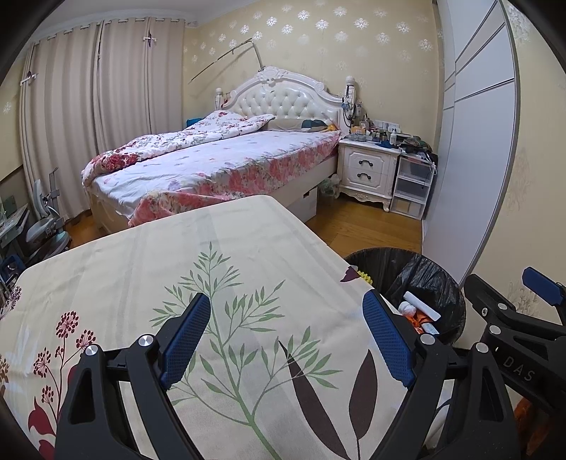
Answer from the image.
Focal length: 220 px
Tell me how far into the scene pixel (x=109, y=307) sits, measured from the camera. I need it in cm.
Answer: about 21.9 cm
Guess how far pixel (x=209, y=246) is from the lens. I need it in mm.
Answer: about 340 mm
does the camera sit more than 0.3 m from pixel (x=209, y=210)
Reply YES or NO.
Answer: YES
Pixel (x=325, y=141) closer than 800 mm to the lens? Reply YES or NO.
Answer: NO
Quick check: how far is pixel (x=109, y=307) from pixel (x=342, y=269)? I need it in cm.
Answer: about 33.9 cm
